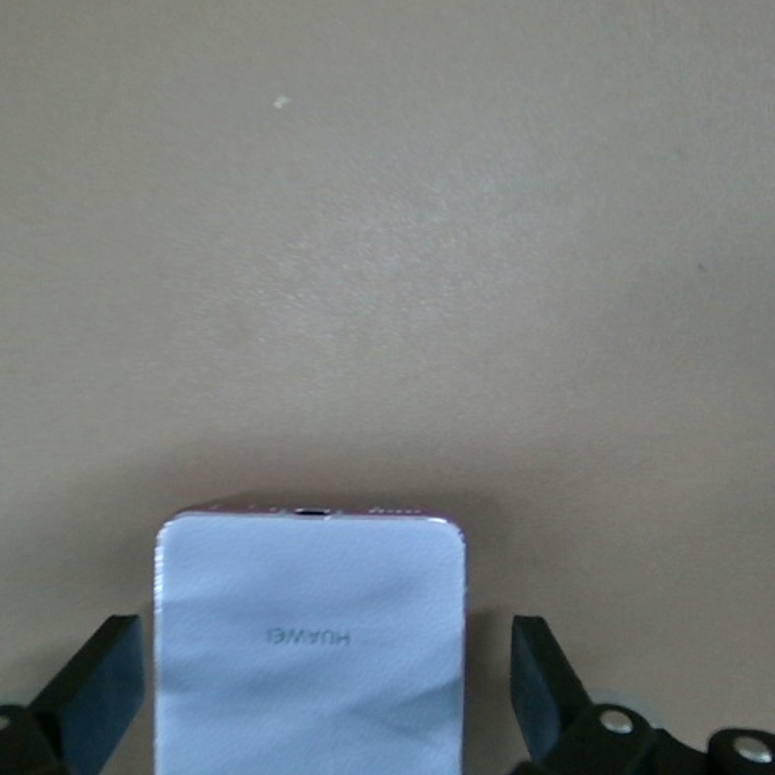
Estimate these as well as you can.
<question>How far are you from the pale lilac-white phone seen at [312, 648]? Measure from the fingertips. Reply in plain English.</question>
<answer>The fingertips are 2.1 cm from the pale lilac-white phone seen at [312, 648].</answer>
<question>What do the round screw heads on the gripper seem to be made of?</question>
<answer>They seem to be made of shiny metal.</answer>
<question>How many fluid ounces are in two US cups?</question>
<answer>There are 16 US fluid ounces in two US cups.</answer>
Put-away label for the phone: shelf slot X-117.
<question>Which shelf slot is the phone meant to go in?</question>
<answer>The phone is meant to go in shelf slot X-117.</answer>
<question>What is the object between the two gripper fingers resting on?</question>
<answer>A plain, flat surface</answer>
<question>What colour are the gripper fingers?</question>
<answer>Black</answer>
